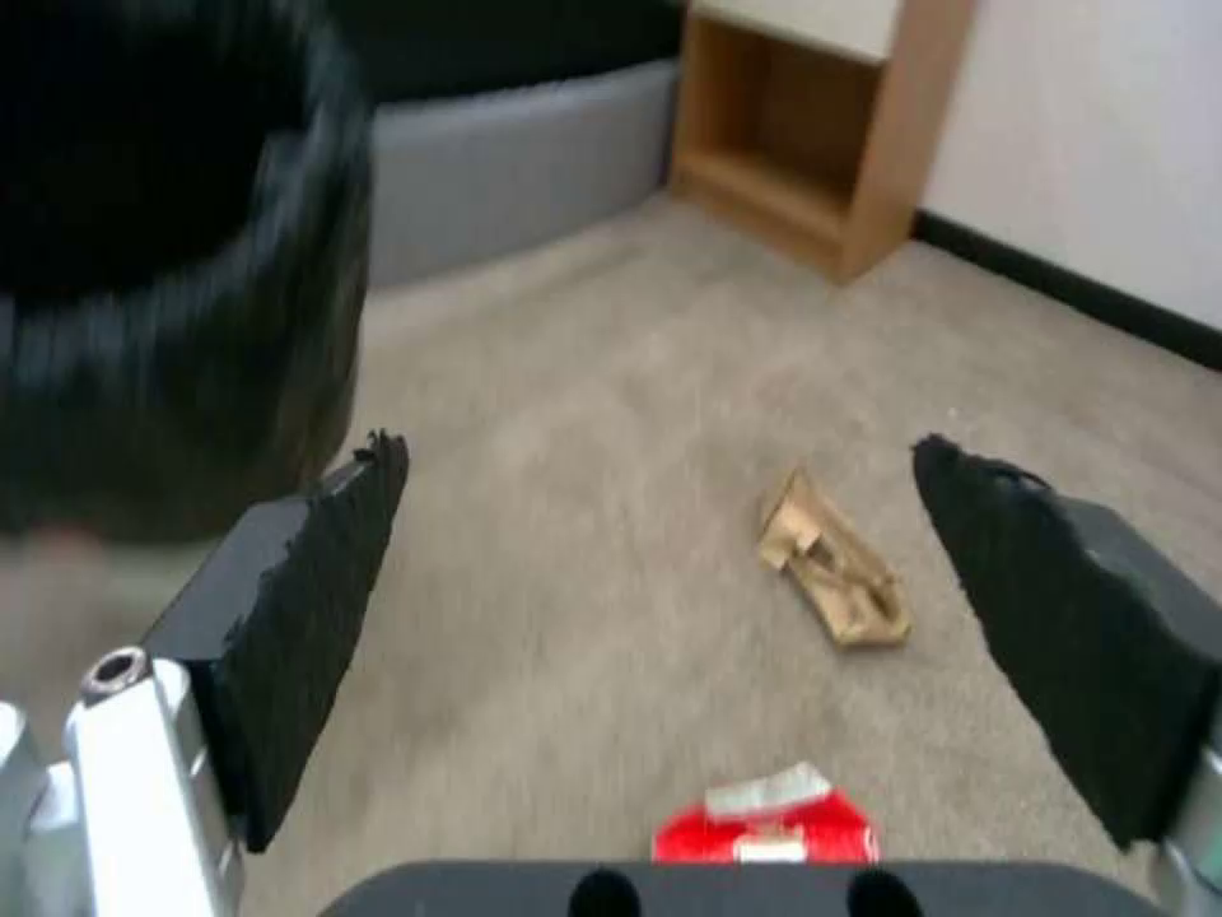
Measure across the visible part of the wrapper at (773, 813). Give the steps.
Physical size ≈ 12.3 cm
Edges: (679, 813), (862, 813)
Apparent size = 862 - 679 = 183 px
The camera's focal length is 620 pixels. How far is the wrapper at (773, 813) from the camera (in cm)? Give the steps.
Distance = focal length · physical size / apparent size = 620 · 12.3 / 183 = 41.7 cm
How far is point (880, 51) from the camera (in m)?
0.94
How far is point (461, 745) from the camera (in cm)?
45.5
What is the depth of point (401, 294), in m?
0.83
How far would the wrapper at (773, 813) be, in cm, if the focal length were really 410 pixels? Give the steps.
Distance = focal length · physical size / apparent size = 410 · 12.3 / 183 = 27.6 cm
